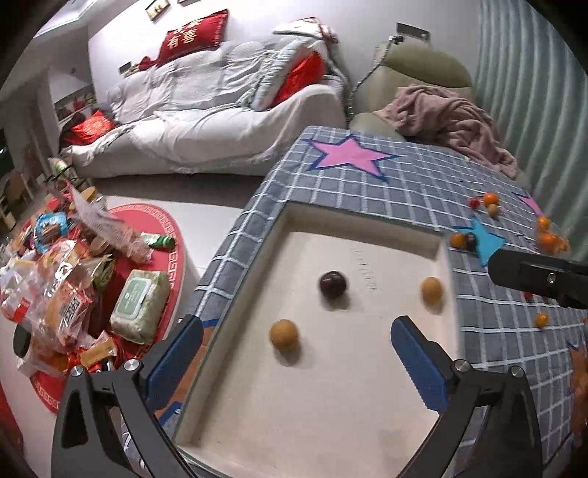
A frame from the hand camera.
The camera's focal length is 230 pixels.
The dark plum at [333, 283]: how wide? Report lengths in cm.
2.8cm
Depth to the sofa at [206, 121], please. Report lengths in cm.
98.9cm
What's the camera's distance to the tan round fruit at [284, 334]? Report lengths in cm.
17.5cm
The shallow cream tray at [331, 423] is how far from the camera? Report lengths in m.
0.143m
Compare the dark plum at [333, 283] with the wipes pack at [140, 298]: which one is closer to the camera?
the dark plum
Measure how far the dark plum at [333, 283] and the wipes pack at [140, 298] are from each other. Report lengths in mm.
382mm
